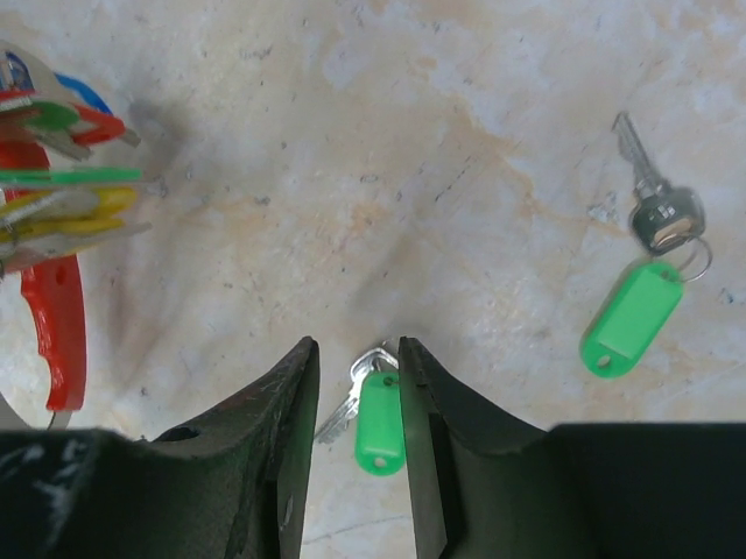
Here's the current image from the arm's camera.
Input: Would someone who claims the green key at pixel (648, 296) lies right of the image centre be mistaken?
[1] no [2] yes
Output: 1
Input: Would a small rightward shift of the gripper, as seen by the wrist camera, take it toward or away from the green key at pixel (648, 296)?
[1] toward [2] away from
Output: 1
